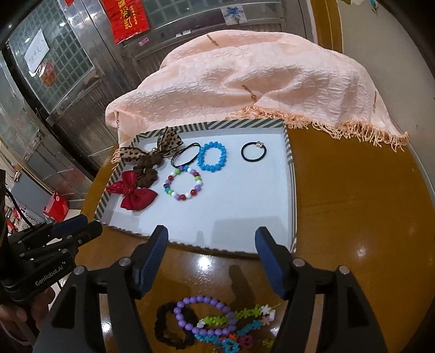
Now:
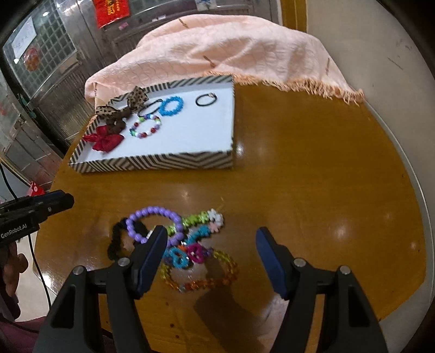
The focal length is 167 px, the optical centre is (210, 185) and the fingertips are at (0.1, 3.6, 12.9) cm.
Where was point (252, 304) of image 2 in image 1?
out of view
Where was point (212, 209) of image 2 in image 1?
[267, 305]
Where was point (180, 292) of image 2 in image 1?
out of view
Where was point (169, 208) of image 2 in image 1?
[220, 299]
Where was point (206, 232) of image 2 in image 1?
[259, 326]
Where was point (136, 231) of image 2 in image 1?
[186, 321]
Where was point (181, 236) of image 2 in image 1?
[233, 329]
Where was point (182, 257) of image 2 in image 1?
[233, 346]
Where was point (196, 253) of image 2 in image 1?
[247, 342]
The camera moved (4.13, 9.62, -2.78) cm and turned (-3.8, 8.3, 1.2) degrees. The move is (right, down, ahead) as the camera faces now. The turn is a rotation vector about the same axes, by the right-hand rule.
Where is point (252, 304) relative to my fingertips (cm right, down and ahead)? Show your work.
Same point in image 1: out of view, so can't triangulate
Estimated depth ~ 13.3 cm
Right of the camera ~ 4.2 cm
Down from the camera ~ 12.0 cm
From the fingertips = (right, down, depth) - fingertips = (4.2, 12.0, 13.3) - (0.1, 3.6, 12.9) = (4.1, 8.4, 0.4) cm
Between the fingers? no
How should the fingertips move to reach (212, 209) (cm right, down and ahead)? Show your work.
Same point in image 1: (267, 305)
Lens distortion: too large to triangulate
Estimated depth ~ 18.7 cm
Right of the camera = (x - centre x) * depth / focal length = (212 - 210) * 18.7 / 167 = 0.2 cm
Down from the camera = (y - centre y) * depth / focal length = (209 - 185) * 18.7 / 167 = 2.7 cm
From the fingertips = (right, down, depth) - fingertips = (0.2, 2.7, 18.7) - (0.1, 3.6, 12.9) = (0.1, -0.9, 5.8) cm
Between the fingers? no
